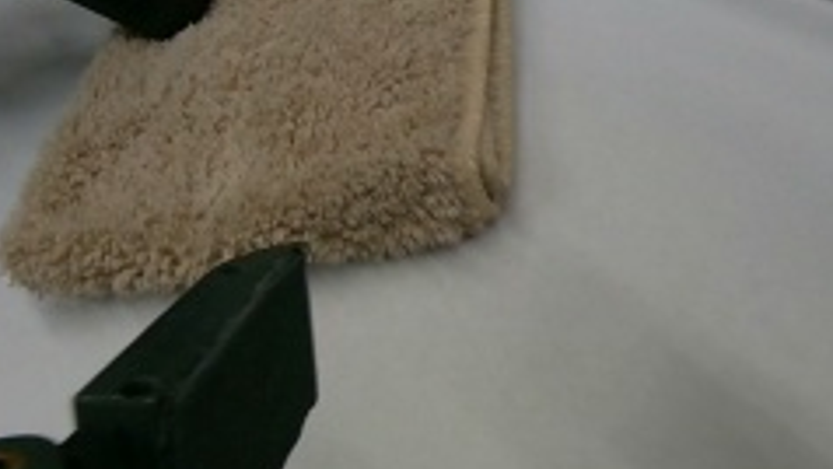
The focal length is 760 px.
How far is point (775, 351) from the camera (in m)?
0.15
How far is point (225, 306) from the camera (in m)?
0.08
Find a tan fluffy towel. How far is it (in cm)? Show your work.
Position in the image: (306, 124)
Opposite edges: (7, 222), (510, 38)
Size in pixels = sqrt((510 - 7)**2 + (222 - 38)**2) = 536 px
Physical size ~ 14.4 cm
Distance from the camera = focal length * physical size / size in pixels = 760 * 14.4 / 536 = 20.4 cm
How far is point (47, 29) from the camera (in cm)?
28.3
